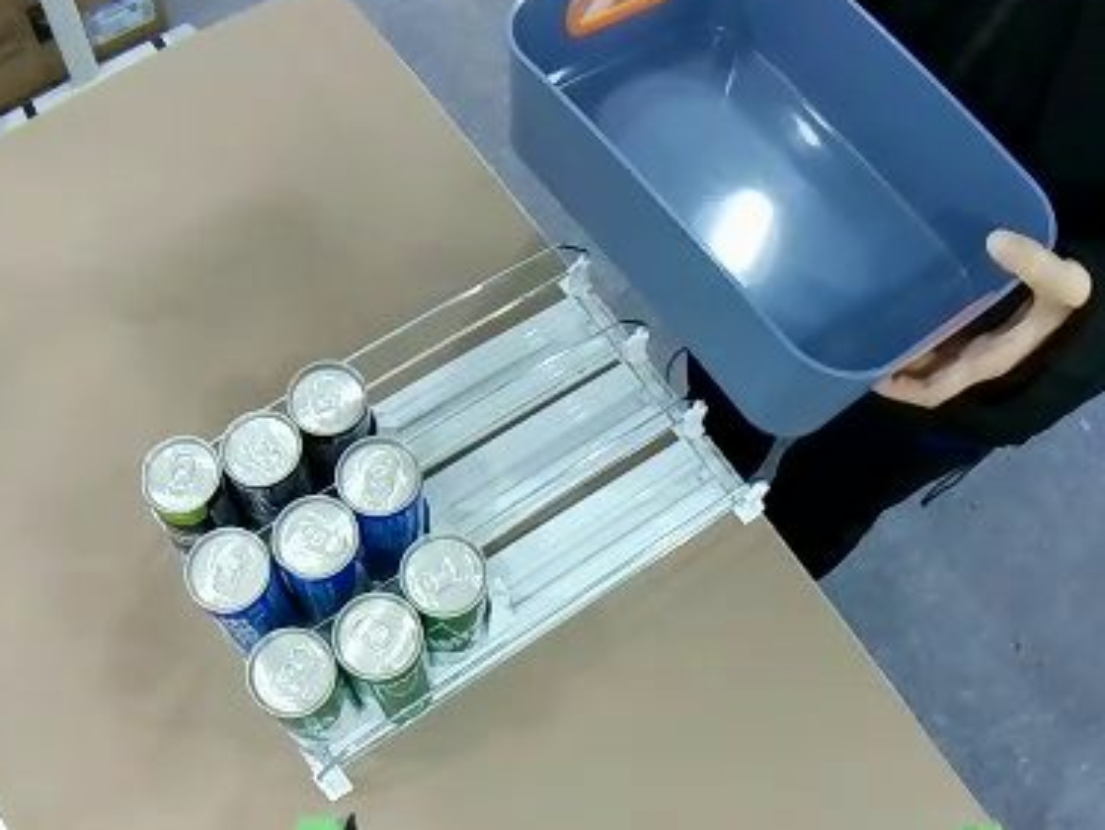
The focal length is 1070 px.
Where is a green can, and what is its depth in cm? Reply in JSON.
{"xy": [377, 629], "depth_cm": 59.4}
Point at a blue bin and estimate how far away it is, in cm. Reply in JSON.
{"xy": [792, 191], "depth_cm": 61.2}
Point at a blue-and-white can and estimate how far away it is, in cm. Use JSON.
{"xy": [232, 582], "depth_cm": 58.9}
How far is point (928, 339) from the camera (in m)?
0.528
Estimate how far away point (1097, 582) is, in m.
1.867
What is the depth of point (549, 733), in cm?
73.0
